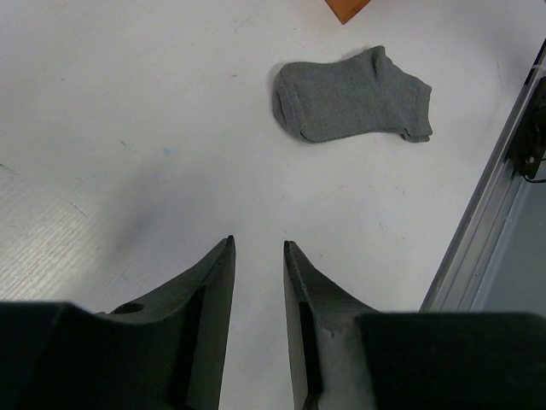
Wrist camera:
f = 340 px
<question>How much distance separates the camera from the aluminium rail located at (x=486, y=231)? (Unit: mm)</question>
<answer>Approx. 495 mm.</answer>
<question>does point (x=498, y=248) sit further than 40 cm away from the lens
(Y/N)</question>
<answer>Y.</answer>
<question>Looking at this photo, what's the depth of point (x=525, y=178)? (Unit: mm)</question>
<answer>Approx. 542 mm.</answer>
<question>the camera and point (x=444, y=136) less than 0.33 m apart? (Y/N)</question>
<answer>N.</answer>
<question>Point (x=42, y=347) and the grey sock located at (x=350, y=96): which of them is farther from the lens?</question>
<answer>The grey sock located at (x=350, y=96).</answer>
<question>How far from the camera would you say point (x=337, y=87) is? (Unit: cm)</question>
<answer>Approx. 37.7 cm.</answer>
